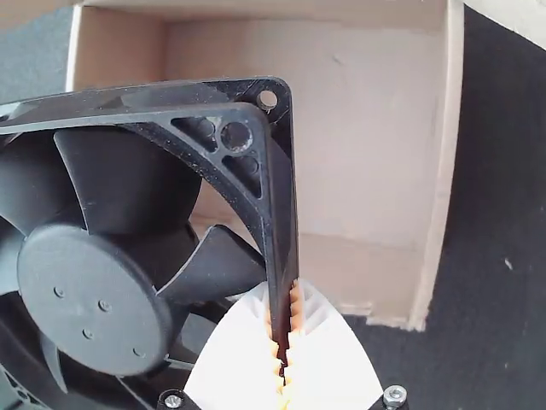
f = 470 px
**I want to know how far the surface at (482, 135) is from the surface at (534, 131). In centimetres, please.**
That's roughly 3.3 cm.

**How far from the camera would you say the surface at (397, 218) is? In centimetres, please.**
It's roughly 25.7 cm from the lens.

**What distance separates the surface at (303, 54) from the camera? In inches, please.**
The surface at (303, 54) sits about 10.0 in away.

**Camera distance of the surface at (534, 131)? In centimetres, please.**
The camera is 22.1 cm from the surface at (534, 131).

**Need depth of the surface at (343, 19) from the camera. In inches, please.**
Maybe 9.3 in.

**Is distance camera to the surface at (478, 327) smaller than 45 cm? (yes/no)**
Yes

